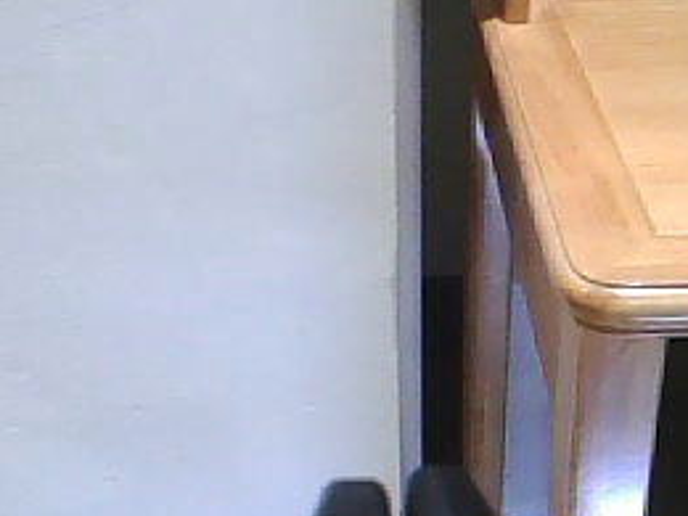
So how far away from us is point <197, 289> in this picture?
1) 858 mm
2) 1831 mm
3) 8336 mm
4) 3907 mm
1
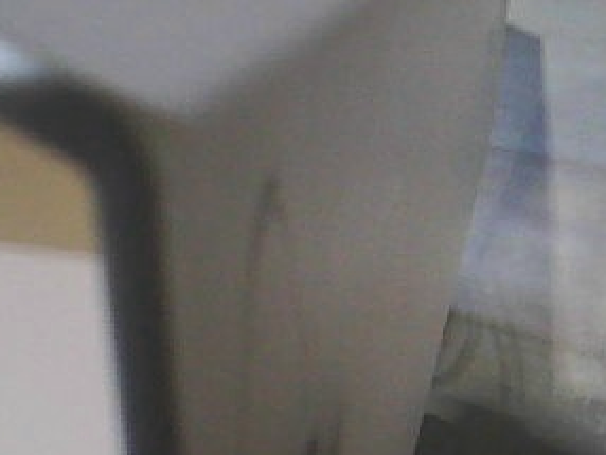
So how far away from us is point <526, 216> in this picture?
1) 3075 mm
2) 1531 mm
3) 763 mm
3
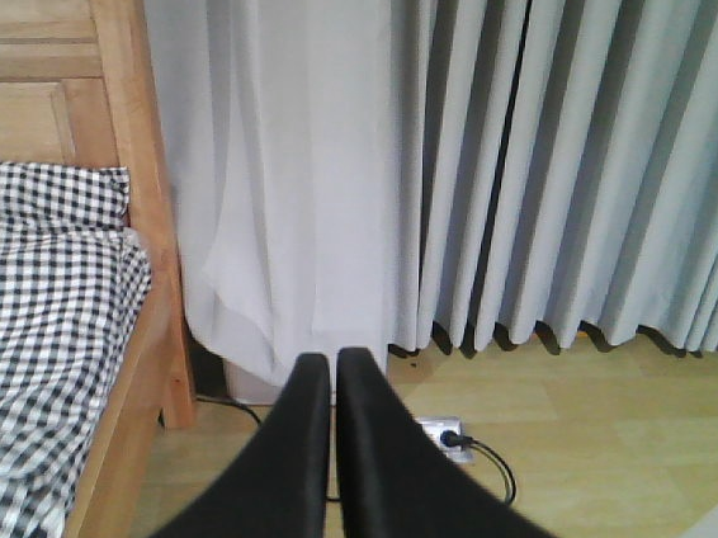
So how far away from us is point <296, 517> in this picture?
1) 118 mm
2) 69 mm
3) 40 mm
2
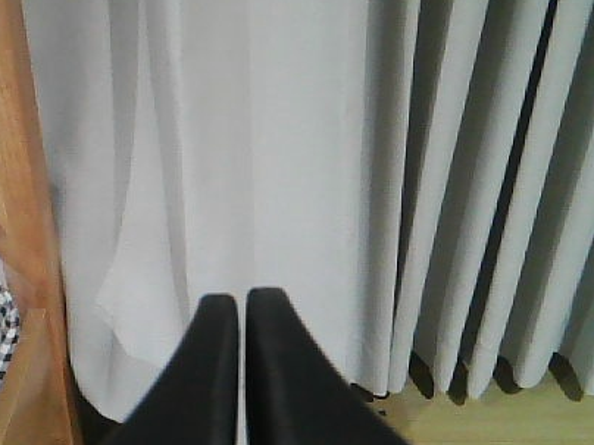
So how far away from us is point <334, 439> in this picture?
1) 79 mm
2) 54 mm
1
